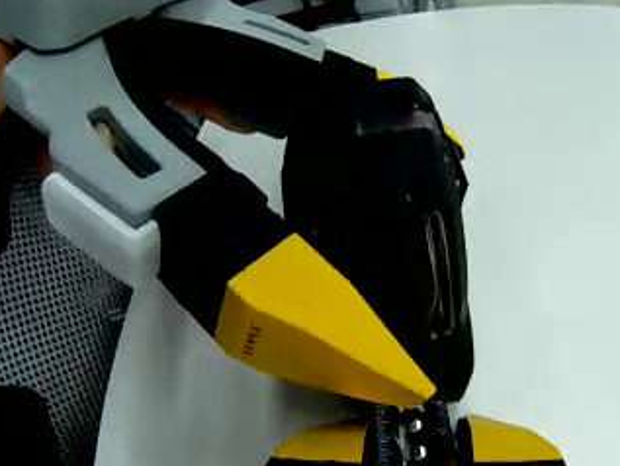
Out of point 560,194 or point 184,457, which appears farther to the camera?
point 560,194

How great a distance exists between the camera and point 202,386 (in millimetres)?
163

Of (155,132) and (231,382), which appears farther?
(231,382)

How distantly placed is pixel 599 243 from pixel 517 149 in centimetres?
7.4

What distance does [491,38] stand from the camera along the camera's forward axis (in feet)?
1.014

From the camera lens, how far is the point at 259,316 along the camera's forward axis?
8.8cm

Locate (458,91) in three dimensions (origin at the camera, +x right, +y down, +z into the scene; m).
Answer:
(0.097, -0.097, 0.255)

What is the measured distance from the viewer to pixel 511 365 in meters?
0.130

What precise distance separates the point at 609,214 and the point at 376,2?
1.002 m

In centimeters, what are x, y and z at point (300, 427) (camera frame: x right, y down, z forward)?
(-0.7, 7.1, 14.1)

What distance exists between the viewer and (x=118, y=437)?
0.156 m

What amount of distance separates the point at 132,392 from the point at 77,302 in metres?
0.067

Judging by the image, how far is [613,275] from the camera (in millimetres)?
136

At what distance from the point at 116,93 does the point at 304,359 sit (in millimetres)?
88

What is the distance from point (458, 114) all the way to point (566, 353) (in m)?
0.163

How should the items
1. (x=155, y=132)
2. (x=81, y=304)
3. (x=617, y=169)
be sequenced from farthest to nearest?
(x=81, y=304), (x=617, y=169), (x=155, y=132)

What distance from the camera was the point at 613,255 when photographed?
141 mm

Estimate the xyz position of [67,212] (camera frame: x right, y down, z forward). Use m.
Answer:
(-0.061, -0.004, 0.090)

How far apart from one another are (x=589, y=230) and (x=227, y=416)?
0.569 ft

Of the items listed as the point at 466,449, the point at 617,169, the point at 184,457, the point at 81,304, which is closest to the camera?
the point at 466,449

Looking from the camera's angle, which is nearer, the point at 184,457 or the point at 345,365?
the point at 345,365

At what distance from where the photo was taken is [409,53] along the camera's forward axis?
0.319 meters

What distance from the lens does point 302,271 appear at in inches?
3.76
